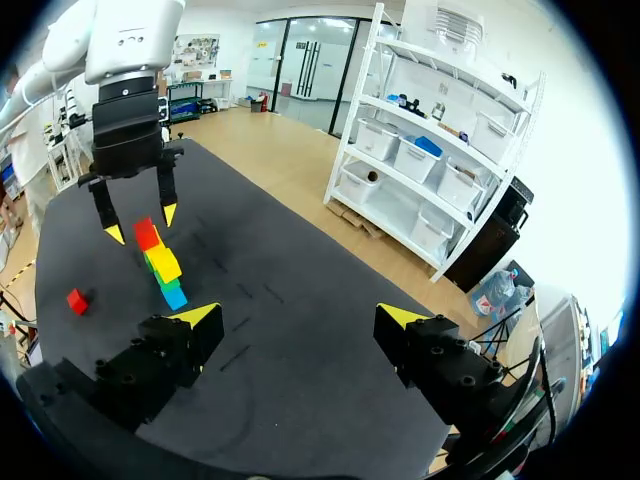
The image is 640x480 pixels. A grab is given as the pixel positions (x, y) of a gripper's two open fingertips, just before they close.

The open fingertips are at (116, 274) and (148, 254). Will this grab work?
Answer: No

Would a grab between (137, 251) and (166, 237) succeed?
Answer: Yes

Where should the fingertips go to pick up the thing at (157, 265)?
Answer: [[137, 257], [167, 233]]

